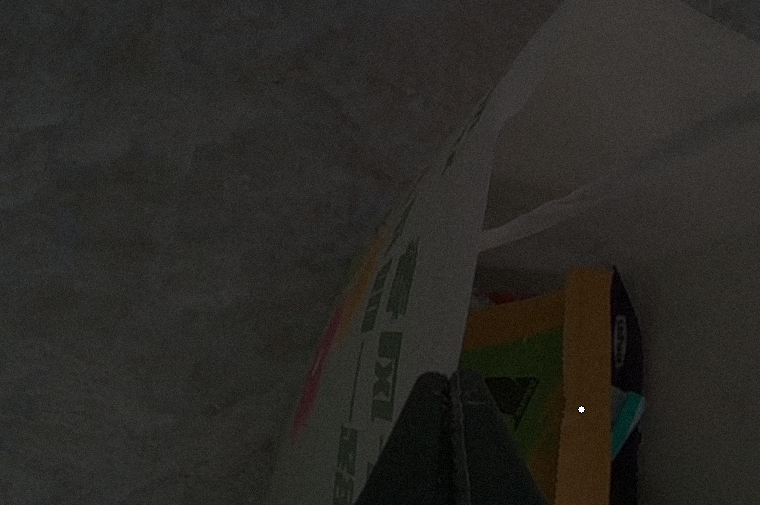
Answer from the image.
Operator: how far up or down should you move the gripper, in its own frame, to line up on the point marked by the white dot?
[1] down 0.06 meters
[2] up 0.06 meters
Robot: [1]
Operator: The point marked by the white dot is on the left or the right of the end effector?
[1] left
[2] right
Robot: [2]
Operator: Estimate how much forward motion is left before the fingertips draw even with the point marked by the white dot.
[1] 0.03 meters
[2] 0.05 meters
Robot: [2]
